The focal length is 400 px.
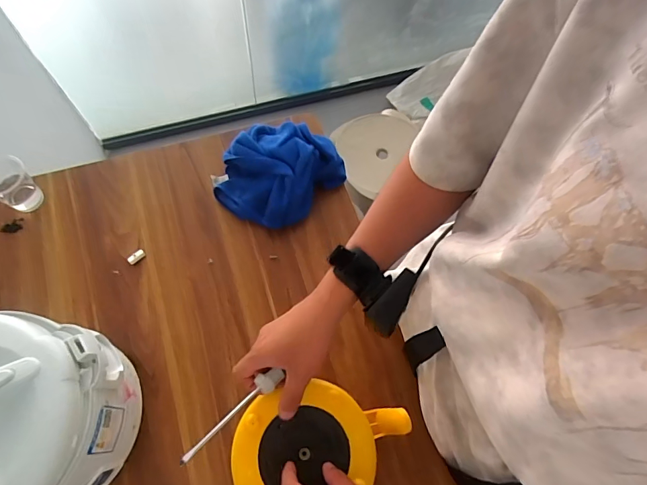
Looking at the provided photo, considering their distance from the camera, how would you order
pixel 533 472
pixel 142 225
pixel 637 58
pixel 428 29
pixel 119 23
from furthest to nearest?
pixel 428 29 > pixel 119 23 > pixel 142 225 > pixel 533 472 > pixel 637 58

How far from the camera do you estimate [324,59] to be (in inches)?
60.78

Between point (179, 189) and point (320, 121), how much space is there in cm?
115.2

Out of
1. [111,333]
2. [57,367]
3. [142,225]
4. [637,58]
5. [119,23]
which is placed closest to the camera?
[637,58]

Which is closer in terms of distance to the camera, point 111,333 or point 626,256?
point 626,256

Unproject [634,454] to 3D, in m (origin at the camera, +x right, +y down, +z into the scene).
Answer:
(0.179, 0.122, 0.235)

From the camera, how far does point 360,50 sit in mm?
1534

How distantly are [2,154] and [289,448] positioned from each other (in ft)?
4.944

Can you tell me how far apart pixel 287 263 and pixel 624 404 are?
47.5 centimetres

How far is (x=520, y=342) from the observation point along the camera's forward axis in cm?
29.9

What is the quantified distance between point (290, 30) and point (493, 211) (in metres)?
1.275

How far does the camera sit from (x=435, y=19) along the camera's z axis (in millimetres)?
1526

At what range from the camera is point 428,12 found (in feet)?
4.862

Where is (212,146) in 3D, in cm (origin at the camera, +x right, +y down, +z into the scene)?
(-20.0, -17.2, 71.6)

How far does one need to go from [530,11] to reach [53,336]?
1.576 feet

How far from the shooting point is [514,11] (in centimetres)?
25.9

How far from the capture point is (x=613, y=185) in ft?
0.671

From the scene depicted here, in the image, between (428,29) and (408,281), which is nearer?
(408,281)

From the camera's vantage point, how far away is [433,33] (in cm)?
159.0

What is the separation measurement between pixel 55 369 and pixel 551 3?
0.487 metres

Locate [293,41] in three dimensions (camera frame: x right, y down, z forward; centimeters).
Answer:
(-10.9, -71.3, 142.0)

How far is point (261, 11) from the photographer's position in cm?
130.4

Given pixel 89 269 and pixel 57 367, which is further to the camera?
pixel 89 269
